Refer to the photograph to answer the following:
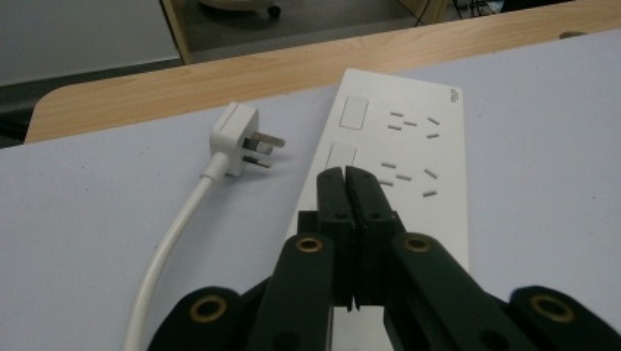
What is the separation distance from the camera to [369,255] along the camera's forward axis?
0.077 m

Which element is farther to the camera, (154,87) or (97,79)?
(97,79)

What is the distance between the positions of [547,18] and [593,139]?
24.3 centimetres

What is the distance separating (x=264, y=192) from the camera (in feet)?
0.642

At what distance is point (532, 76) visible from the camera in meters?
0.275

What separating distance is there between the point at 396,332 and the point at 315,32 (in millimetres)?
1591

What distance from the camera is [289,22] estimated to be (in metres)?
1.553

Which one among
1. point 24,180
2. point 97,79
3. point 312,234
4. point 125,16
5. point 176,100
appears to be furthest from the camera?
point 97,79

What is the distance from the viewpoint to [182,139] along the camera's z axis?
0.220m

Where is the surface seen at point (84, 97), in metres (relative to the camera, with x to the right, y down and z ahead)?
(-0.200, -0.069, 0.278)

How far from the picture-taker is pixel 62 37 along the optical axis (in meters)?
1.051

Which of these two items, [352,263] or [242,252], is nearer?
[352,263]

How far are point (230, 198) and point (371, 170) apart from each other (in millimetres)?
85

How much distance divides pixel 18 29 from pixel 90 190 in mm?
1229

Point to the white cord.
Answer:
[170,244]

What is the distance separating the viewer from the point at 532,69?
28.2 cm

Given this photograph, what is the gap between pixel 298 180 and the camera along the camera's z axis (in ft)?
0.660

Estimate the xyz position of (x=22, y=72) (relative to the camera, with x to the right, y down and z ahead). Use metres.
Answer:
(-1.007, -0.362, 1.103)
